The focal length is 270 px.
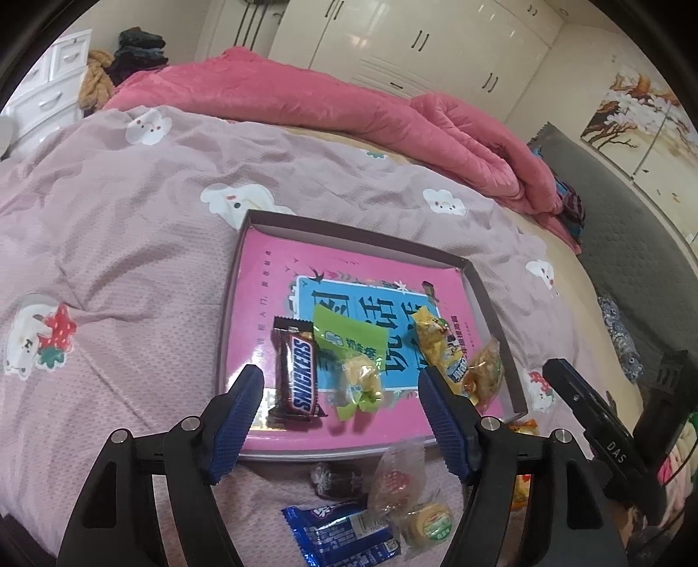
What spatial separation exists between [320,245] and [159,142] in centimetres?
32.6

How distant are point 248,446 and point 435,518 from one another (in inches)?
5.92

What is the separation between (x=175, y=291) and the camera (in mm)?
200

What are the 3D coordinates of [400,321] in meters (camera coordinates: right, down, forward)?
(0.059, 0.023, 0.273)

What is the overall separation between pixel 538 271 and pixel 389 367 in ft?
1.38

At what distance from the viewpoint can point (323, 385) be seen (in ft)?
0.68

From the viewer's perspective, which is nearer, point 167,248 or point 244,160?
point 167,248

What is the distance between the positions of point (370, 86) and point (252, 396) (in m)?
2.65

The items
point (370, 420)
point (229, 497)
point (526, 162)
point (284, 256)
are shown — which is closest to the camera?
point (229, 497)

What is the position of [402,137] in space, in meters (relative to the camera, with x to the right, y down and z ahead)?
(0.156, -0.426, 0.609)

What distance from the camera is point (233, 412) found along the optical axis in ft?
0.26

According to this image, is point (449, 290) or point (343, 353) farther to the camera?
point (449, 290)

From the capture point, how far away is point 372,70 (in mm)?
1738

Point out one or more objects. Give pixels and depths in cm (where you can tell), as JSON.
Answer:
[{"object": "clear-wrapped round cake", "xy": [430, 523]}, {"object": "shallow box", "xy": [478, 279], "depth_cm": 33.4}, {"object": "green-and-yellow packet", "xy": [356, 353], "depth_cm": 20.8}, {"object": "blue packet", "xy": [345, 532]}, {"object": "yellow packet", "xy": [439, 345], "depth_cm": 24.7}, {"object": "dark candy", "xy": [336, 480], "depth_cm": 14.9}]

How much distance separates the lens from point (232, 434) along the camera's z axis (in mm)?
75

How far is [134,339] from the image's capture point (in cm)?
16.3

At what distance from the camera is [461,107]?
747mm

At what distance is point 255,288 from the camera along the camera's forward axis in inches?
9.16
